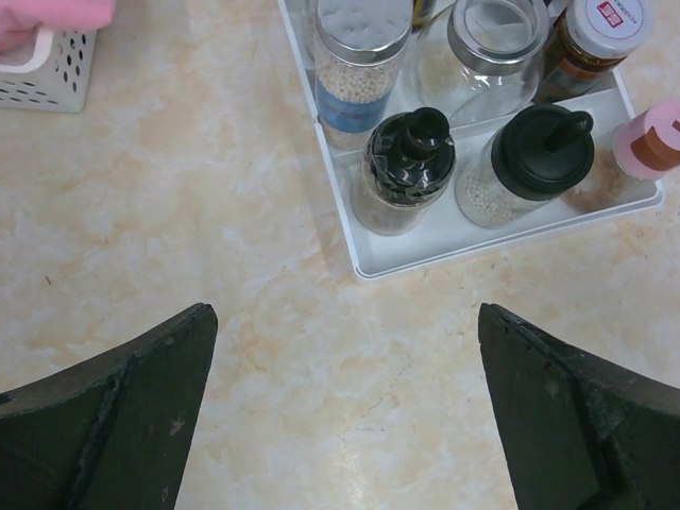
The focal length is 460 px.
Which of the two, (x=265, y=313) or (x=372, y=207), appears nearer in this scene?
(x=372, y=207)

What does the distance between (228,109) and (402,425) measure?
0.312 meters

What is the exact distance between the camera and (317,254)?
39.6 centimetres

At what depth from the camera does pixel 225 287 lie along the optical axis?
388 mm

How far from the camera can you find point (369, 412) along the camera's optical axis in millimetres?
377

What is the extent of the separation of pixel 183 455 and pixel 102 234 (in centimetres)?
32.1

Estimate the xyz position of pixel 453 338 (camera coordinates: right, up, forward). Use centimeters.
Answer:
(9.6, -7.1, 39.0)

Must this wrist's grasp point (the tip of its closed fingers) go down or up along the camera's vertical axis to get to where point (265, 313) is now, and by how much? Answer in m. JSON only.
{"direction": "down", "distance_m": 0.030}

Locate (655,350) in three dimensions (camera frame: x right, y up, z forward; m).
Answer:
(0.277, -0.084, 0.397)

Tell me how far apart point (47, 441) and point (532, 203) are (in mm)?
320

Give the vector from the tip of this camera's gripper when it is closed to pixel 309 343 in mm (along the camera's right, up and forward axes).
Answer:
(-27, -55, 235)

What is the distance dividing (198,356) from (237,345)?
0.258m

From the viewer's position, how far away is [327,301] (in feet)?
1.281

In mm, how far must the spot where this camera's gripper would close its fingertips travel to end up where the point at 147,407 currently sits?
68

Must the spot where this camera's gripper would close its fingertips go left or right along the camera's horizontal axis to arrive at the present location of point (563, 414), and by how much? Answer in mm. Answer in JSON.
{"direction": "right", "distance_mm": 43}

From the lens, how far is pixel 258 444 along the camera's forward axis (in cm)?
36.9

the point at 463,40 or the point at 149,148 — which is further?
the point at 149,148

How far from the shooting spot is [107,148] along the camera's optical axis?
1.321 ft

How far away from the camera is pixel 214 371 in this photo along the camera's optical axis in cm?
37.6

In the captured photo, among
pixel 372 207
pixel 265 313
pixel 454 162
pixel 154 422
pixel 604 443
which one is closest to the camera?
pixel 604 443

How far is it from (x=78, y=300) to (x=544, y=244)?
0.404 m

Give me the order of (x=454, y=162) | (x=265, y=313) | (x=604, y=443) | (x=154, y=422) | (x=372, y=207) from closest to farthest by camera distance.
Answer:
1. (x=604, y=443)
2. (x=154, y=422)
3. (x=454, y=162)
4. (x=372, y=207)
5. (x=265, y=313)

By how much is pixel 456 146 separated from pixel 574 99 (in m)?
0.108

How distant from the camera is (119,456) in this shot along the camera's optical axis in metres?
0.086

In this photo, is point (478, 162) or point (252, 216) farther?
point (252, 216)

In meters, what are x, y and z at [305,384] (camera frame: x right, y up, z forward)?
(-0.028, -0.106, 0.378)

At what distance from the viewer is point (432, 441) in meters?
0.376
